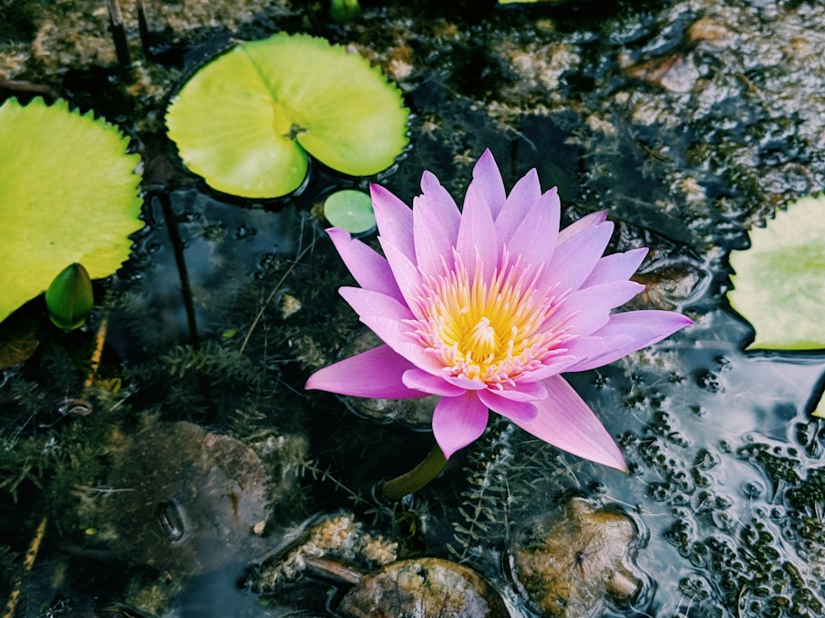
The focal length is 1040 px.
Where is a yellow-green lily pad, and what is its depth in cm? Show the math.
Location: (284, 115)
Edges: (168, 125), (404, 105)
Size in pixels = sqrt((404 - 168)^2 + (125 - 105)^2) = 237 px
Actual size ≈ 12.3 cm
Distance from the camera = focal length * actual size / size in pixels = 1040 * 12.3 / 237 = 54.0 cm
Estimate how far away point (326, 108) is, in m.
0.544
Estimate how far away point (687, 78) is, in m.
0.592
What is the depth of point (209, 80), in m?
0.540
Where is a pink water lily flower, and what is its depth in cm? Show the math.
Location: (492, 312)
Edges: (339, 253), (664, 337)
Size in pixels = sqrt((664 - 339)^2 + (337 - 253)^2) = 336 px
Actual size ≈ 12.6 cm
Distance from the camera = focal length * actual size / size in pixels = 1040 * 12.6 / 336 = 39.0 cm
